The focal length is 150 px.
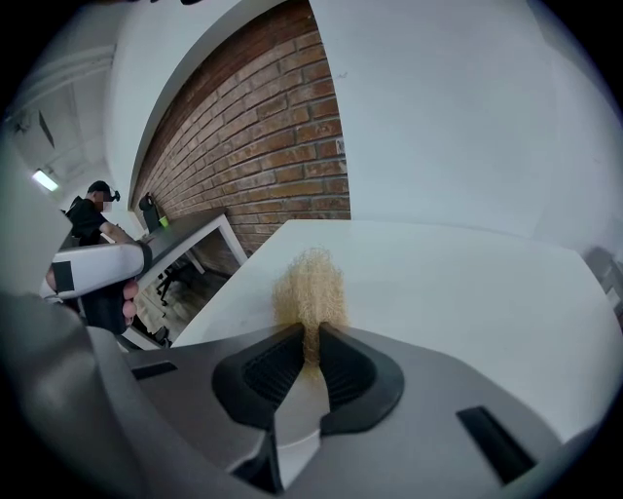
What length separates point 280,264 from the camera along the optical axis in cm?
22.8

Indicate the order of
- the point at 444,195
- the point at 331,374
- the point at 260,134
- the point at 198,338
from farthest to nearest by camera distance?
the point at 260,134 > the point at 444,195 > the point at 198,338 > the point at 331,374

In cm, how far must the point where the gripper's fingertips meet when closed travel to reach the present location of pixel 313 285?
2.8

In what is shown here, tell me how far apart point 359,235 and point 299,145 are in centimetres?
36.6

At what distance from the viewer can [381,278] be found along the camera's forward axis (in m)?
0.173

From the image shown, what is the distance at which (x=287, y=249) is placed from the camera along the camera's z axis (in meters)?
0.259

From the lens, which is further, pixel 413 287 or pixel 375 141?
pixel 375 141

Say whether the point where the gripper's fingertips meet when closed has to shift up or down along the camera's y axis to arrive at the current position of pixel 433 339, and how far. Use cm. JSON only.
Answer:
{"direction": "down", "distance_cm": 3.1}

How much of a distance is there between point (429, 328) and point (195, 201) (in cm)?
122.9

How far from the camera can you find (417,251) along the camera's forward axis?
19.3cm

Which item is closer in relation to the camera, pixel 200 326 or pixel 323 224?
pixel 200 326

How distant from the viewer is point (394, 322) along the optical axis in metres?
0.127

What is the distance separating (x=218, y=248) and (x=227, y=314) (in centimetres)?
107.6

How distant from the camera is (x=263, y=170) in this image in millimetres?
513

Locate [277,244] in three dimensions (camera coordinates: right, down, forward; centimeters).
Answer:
(-6.5, -1.2, 27.6)

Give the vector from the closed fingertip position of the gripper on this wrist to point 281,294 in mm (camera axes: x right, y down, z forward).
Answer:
(-18, -16, 11)

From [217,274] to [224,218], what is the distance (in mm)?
966

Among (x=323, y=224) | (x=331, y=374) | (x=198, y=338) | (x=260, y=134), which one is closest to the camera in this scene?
(x=331, y=374)

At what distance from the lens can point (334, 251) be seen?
230mm

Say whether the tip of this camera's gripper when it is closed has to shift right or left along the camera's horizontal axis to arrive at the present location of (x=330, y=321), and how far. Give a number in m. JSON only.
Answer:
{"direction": "right", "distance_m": 0.021}

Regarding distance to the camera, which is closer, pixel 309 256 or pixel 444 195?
pixel 309 256

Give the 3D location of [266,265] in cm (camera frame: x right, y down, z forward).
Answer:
(-7.5, 2.5, 23.2)

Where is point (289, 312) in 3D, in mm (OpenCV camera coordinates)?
(-18, 49, 111)

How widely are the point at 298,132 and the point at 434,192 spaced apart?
0.410 m

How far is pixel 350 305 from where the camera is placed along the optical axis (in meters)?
0.153

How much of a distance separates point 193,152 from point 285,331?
0.975m

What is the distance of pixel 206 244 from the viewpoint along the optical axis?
108.8 centimetres
